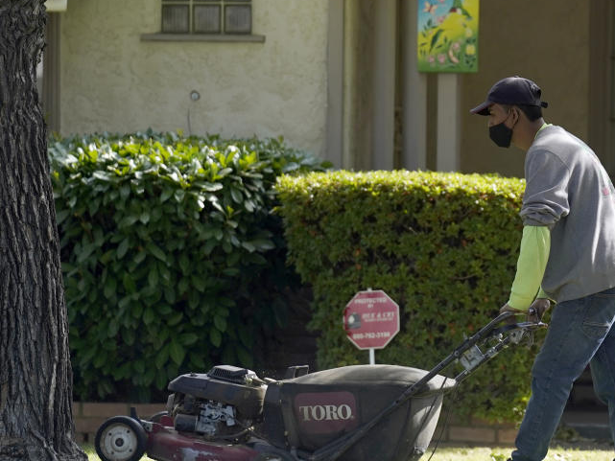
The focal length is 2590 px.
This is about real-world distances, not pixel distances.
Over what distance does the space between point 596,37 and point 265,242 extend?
643 cm

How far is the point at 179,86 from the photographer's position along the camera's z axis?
810 inches

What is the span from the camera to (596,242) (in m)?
11.5

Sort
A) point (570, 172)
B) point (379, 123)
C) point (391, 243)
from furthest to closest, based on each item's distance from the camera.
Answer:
1. point (379, 123)
2. point (391, 243)
3. point (570, 172)

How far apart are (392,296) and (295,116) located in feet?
13.8

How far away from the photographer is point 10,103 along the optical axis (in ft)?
39.1

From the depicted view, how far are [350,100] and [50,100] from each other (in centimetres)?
270

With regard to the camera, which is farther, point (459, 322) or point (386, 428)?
point (459, 322)

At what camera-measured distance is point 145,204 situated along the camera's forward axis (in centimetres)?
1652

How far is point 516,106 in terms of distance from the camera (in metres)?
11.9

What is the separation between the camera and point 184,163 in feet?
55.6

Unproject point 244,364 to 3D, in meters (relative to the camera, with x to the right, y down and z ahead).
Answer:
(-0.42, 0.89, 17.16)

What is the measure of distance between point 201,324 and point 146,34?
444 cm

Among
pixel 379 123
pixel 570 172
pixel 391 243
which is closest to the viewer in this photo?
pixel 570 172

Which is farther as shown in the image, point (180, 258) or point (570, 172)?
point (180, 258)

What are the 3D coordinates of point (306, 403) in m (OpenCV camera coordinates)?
(0.00, 0.80, 11.95)

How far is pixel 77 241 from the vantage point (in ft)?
56.1

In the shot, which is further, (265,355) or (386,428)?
(265,355)

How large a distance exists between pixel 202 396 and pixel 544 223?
82.5 inches

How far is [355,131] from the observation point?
20.2m

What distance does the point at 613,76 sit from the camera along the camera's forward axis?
22693 mm

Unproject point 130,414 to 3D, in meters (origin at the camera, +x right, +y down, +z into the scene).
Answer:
(-0.87, 0.91, 12.78)

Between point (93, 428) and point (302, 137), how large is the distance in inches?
161
